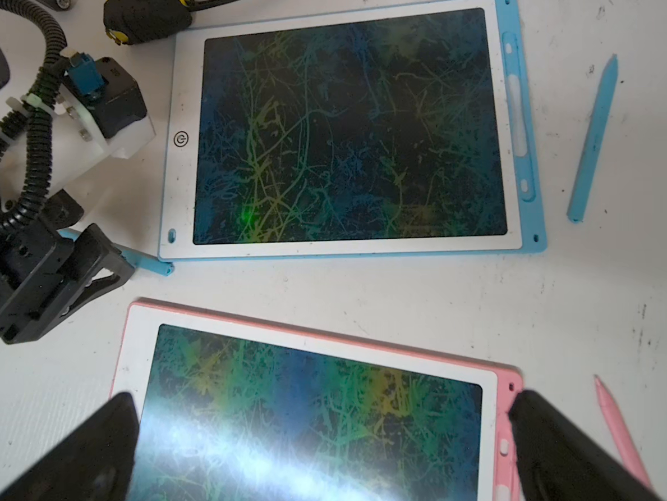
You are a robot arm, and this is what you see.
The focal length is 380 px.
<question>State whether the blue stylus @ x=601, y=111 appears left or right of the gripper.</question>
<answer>Right, no doubt.</answer>
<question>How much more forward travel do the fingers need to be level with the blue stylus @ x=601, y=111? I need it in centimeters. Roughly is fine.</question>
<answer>Still 20 cm.</answer>
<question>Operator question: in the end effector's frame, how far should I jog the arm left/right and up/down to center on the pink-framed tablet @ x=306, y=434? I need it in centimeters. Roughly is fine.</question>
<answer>The gripper should go 1 cm left and 15 cm down.</answer>
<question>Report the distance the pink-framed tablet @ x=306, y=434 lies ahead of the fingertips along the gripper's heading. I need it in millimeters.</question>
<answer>The pink-framed tablet @ x=306, y=434 is 99 mm ahead.</answer>
